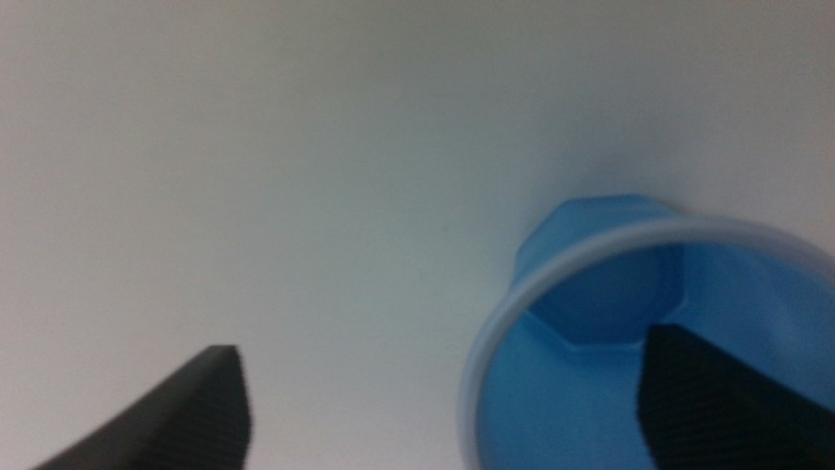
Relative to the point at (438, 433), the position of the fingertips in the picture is higher.
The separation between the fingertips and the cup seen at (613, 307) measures 0.071 m.
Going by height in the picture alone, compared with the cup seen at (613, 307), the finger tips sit lower.
